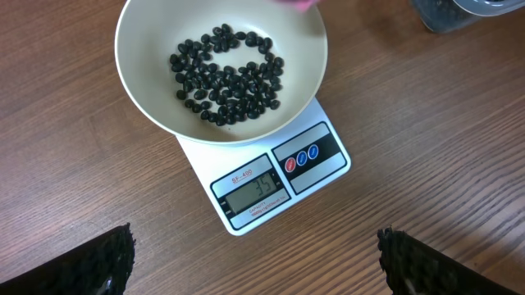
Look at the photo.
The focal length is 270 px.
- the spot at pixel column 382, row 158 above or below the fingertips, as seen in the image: above
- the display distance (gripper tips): 18.4 centimetres
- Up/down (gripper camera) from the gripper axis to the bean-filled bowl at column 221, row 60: up
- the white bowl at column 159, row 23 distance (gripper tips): 23.4 centimetres
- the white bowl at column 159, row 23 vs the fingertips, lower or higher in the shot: higher
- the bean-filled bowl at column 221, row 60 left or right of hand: left
